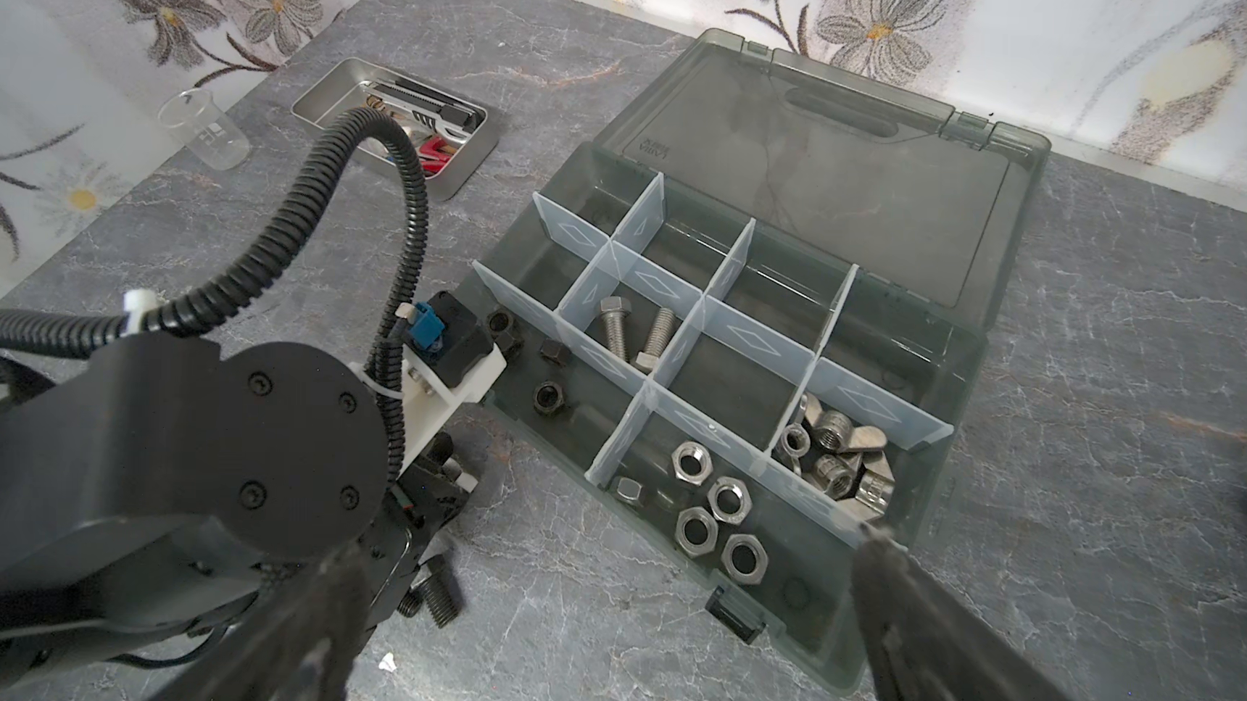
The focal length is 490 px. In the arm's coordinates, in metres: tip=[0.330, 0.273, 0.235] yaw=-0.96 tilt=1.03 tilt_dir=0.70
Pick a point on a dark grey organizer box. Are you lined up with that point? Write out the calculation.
Dark grey organizer box: pixel (795, 320)
Going straight down, the gripper lands at: (656, 608)
Offset right in the image ≈ 0.105 m
Offset up in the image ≈ 0.164 m
Image right, in the arm's axes = (cos(yaw), sin(yaw)) = (cos(-0.96), sin(-0.96)) = (0.574, -0.819)
Image up, in the arm's axes = (-sin(yaw), cos(yaw)) = (0.819, 0.574)
Move = offset right · image right + offset up · image up = 0.105 · (0.574, -0.819) + 0.164 · (0.819, 0.574) = (0.195, 0.008) m
Target = tip + move = (0.330, 0.273) + (0.195, 0.008) = (0.525, 0.281) m
Length of the move = √(0.195² + 0.008²) = 0.195 m
Lined up (within 0.02 m)? 0.195 ≥ 0.02, so no
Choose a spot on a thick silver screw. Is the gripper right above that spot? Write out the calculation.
Thick silver screw: pixel (616, 308)
Going straight down, the gripper lands at: (656, 608)
Offset right in the image ≈ -0.018 m
Offset up in the image ≈ 0.168 m
Image right, in the arm's axes = (cos(yaw), sin(yaw)) = (cos(-0.96), sin(-0.96)) = (0.574, -0.819)
Image up, in the arm's axes = (-sin(yaw), cos(yaw)) = (0.819, 0.574)
Move = offset right · image right + offset up · image up = -0.018 · (0.574, -0.819) + 0.168 · (0.819, 0.574) = (0.127, 0.111) m
Target = tip + move = (0.330, 0.273) + (0.127, 0.111) = (0.457, 0.384) m
Length of the move = √(0.127² + 0.111²) = 0.169 m
Lined up (within 0.02 m)? 0.169 ≥ 0.02, so no
